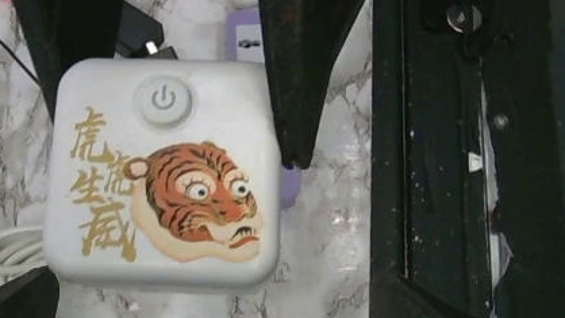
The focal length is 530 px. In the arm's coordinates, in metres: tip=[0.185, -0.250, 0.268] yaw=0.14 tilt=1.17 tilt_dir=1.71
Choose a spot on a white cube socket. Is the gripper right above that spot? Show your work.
White cube socket: at (162, 173)
Where the gripper would land: (212, 282)
Offset right in the picture ≈ -0.010 m
Offset up in the picture ≈ 0.021 m
Picture right, in the arm's axes = (cos(yaw), sin(yaw)) = (cos(0.14), sin(0.14)) = (0.990, 0.140)
Picture up, in the arm's axes = (-sin(yaw), cos(yaw)) = (-0.140, 0.990)
Move = offset right × picture right + offset up × picture up = -0.010 × (0.990, 0.140) + 0.021 × (-0.140, 0.990) = (-0.013, 0.019) m
Target = tip + move = (0.185, -0.250) + (-0.013, 0.019) = (0.172, -0.231) m
Distance to move = √((-0.013)² + 0.019²) = 0.023 m
Lined up (within 0.02 m)? 0.023 ≥ 0.02, so no
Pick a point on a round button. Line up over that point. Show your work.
Round button: at (162, 99)
Where the gripper would land: (212, 282)
Offset right in the picture ≈ -0.011 m
Offset up in the picture ≈ 0.038 m
Picture right, in the arm's axes = (cos(yaw), sin(yaw)) = (cos(0.14), sin(0.14)) = (0.990, 0.140)
Picture up, in the arm's axes = (-sin(yaw), cos(yaw)) = (-0.140, 0.990)
Move = offset right × picture right + offset up × picture up = -0.011 × (0.990, 0.140) + 0.038 × (-0.140, 0.990) = (-0.016, 0.036) m
Target = tip + move = (0.185, -0.250) + (-0.016, 0.036) = (0.169, -0.214) m
Distance to move = √((-0.016)² + 0.036²) = 0.039 m
Lined up before the move (within 0.02 m)? 0.039 ≥ 0.02, so no
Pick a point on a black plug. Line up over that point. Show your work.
Black plug: at (148, 27)
Where the gripper would land: (212, 282)
Offset right in the picture ≈ -0.064 m
Offset up in the picture ≈ 0.244 m
Picture right, in the arm's axes = (cos(yaw), sin(yaw)) = (cos(0.14), sin(0.14)) = (0.990, 0.140)
Picture up, in the arm's axes = (-sin(yaw), cos(yaw)) = (-0.140, 0.990)
Move = offset right × picture right + offset up × picture up = -0.064 × (0.990, 0.140) + 0.244 × (-0.140, 0.990) = (-0.098, 0.233) m
Target = tip + move = (0.185, -0.250) + (-0.098, 0.233) = (0.087, -0.017) m
Distance to move = √((-0.098)² + 0.233²) = 0.253 m
Lined up before the move (within 0.02 m)? 0.253 ≥ 0.02, so no
